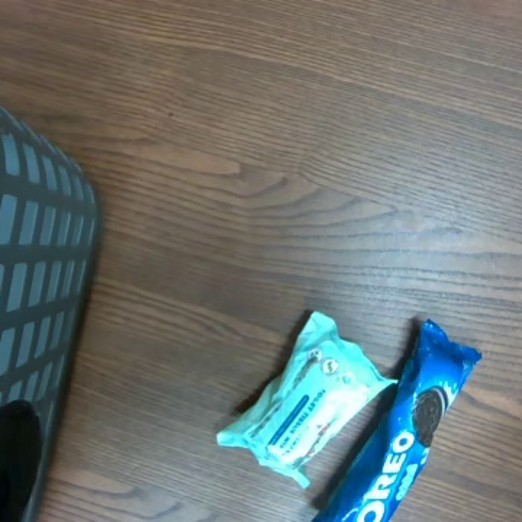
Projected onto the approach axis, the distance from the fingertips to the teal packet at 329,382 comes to 21.0 cm.
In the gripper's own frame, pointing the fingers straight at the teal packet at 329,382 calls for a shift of 3.6 cm right and 16.6 cm down.
